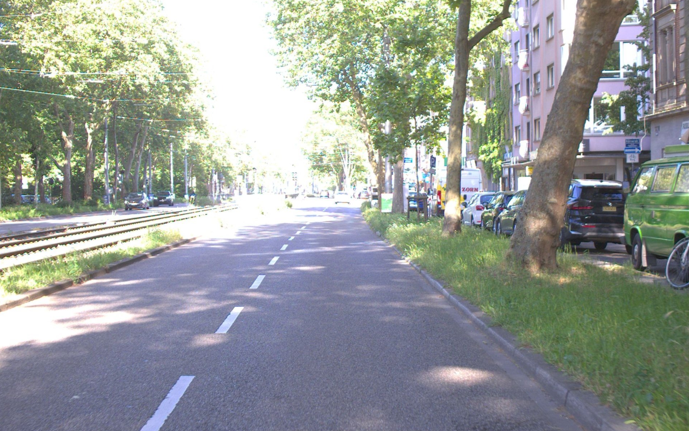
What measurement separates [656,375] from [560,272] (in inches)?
402

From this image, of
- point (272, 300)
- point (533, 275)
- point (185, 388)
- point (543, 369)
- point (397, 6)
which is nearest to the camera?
point (185, 388)

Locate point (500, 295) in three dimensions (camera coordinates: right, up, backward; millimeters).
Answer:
(1946, -984, -15397)

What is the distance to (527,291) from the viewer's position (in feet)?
49.7

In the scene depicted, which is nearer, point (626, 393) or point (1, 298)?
point (626, 393)

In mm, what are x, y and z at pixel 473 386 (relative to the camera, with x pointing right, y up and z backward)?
(1026, -1353, -9829)

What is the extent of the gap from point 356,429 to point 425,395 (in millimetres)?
1569

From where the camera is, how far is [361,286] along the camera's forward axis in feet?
63.0

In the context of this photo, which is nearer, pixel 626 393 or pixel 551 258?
pixel 626 393

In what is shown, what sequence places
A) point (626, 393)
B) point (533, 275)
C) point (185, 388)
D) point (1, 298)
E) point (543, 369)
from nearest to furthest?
point (626, 393) → point (185, 388) → point (543, 369) → point (1, 298) → point (533, 275)

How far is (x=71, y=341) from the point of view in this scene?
40.1ft

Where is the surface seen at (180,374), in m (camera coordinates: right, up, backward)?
(-1.36, -1.31, -10.27)

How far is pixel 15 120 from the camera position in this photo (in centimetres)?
7420

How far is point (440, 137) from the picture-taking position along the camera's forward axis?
4126 centimetres

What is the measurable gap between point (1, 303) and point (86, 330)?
2.07 metres

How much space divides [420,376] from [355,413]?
6.30ft

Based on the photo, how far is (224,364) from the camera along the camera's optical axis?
35.2ft

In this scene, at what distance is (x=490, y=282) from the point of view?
1727 cm

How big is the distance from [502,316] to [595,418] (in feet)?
18.7

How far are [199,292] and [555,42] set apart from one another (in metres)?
57.5

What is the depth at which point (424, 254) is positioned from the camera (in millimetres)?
25412

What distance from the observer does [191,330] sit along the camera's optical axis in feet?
43.6

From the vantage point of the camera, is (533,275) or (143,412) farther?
(533,275)
